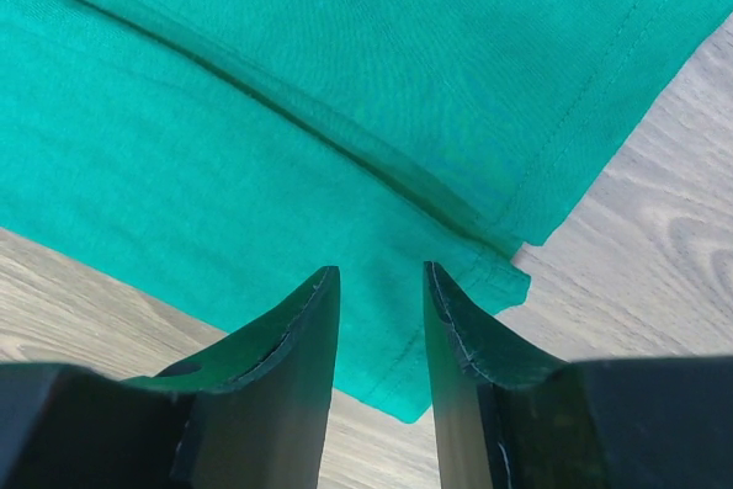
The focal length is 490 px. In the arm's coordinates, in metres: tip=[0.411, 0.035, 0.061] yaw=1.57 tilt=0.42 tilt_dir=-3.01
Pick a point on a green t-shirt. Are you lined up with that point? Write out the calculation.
Green t-shirt: at (308, 60)
Going straight down, the gripper lands at: (386, 229)
Error right in the picture ~ -0.022 m
Error up in the picture ~ 0.059 m
Picture right, in the arm's axes = (cos(yaw), sin(yaw)) = (cos(1.57), sin(1.57)) = (0.001, 1.000)
Picture up, in the arm's axes = (-sin(yaw), cos(yaw)) = (-1.000, 0.001)
Move = error right * picture right + error up * picture up = -0.022 * (0.001, 1.000) + 0.059 * (-1.000, 0.001) = (-0.059, -0.022) m
New position = tip + move = (0.411, 0.035) + (-0.059, -0.022) = (0.352, 0.013) m
Distance to move = sqrt((-0.059)**2 + (-0.022)**2) = 0.063 m
Lined up (within 0.02 m)? 0.063 >= 0.02, so no
